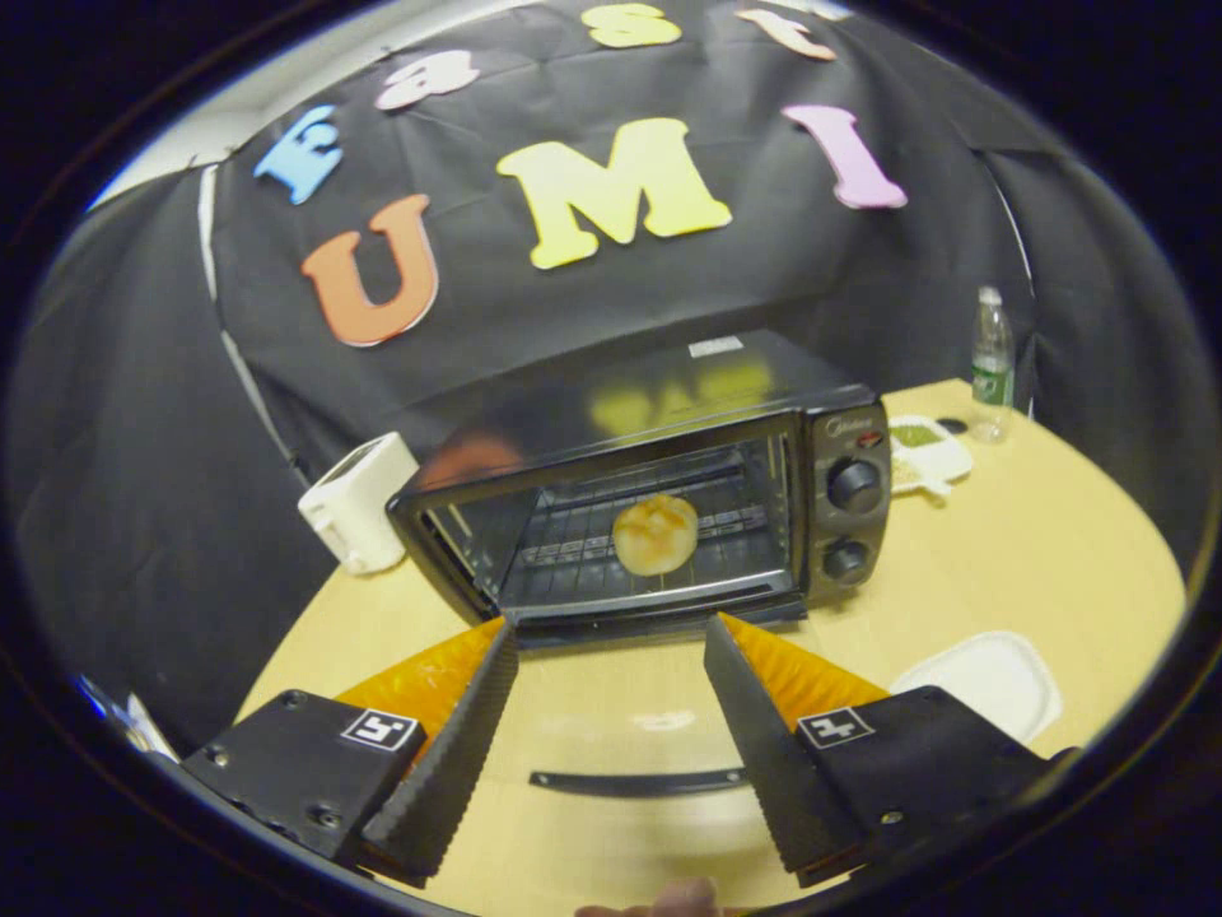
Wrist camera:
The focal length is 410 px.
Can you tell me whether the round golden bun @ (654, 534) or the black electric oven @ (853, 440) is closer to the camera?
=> The black electric oven is closest.
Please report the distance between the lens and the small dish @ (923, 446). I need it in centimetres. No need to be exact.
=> Looks like 39 cm.
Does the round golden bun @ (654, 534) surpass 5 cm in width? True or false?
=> true
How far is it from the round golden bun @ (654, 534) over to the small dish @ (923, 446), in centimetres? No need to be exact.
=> About 37 cm.
